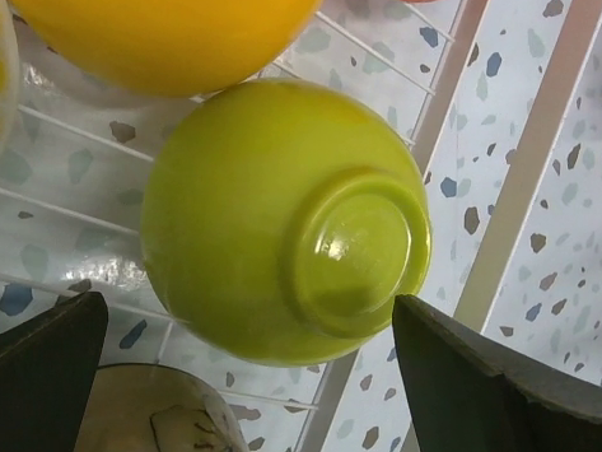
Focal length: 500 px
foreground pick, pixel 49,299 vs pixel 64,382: Pixel 64,382.
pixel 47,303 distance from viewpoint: 20.5 centimeters.
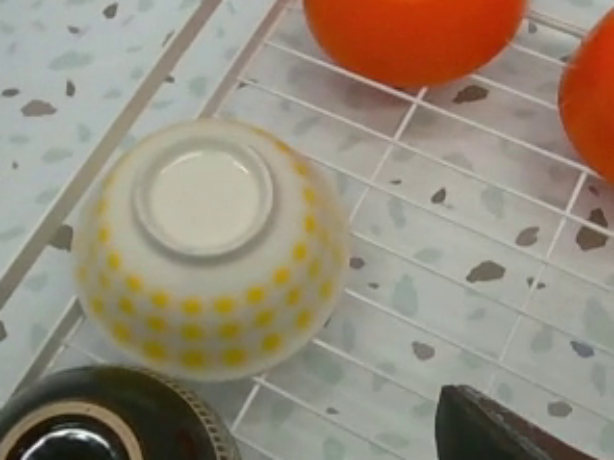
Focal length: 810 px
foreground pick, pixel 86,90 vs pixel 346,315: Pixel 346,315.
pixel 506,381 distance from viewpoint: 37.8 centimeters.
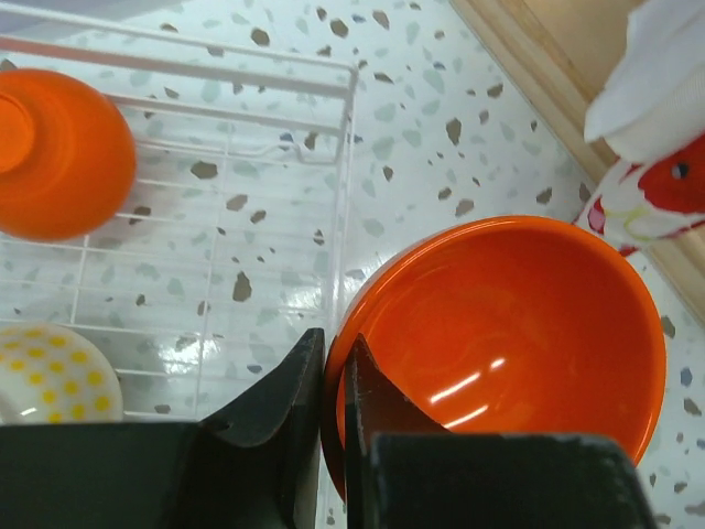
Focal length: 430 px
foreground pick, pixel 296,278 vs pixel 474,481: Pixel 474,481.
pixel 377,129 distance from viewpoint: 37.3 centimeters.
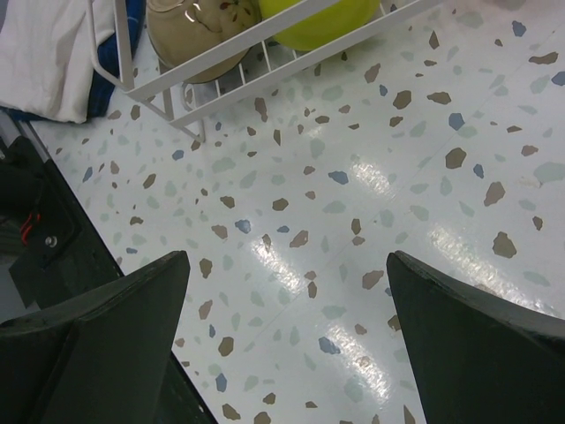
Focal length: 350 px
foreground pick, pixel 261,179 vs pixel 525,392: Pixel 525,392.
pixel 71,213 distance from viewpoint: 42.0 centimeters.
